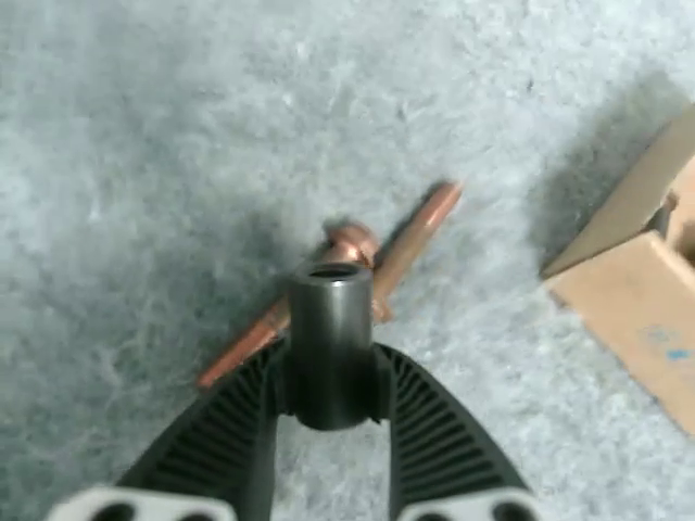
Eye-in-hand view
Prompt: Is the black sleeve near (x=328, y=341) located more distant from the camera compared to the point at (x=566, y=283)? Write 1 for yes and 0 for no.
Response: 0

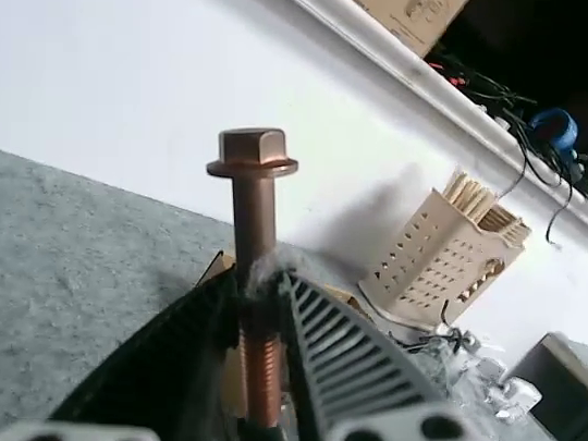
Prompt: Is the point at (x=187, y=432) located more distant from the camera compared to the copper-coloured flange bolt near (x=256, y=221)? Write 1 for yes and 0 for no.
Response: 0

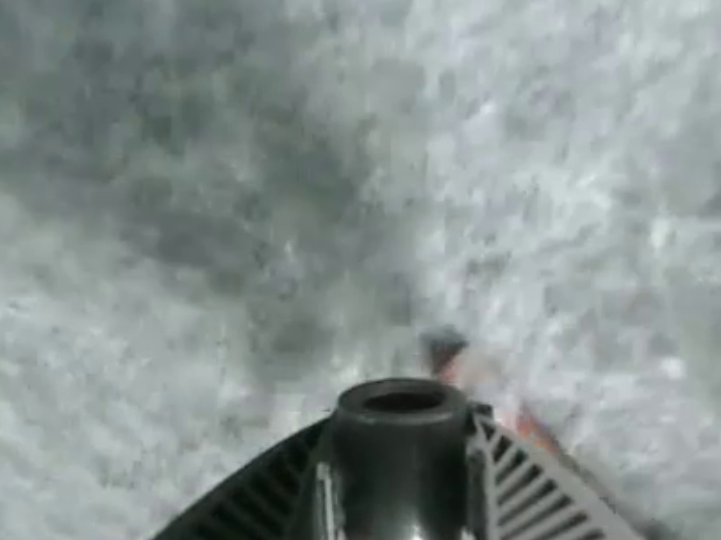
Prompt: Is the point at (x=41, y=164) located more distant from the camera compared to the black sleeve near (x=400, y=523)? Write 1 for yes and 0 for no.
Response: 1

